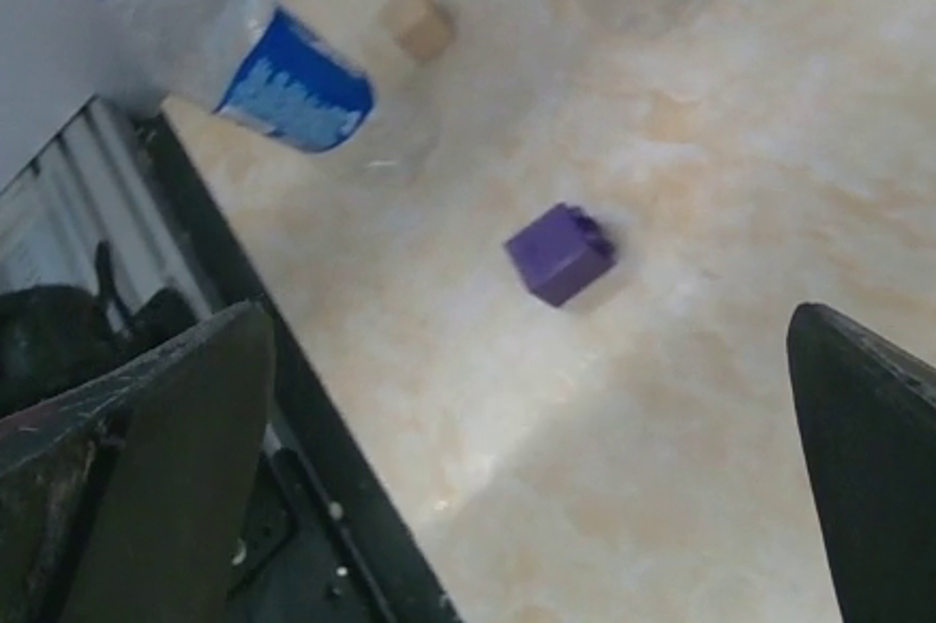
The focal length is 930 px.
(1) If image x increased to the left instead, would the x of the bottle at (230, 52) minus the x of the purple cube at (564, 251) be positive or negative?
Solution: positive
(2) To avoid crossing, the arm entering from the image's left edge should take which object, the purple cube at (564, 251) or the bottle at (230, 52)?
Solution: the bottle
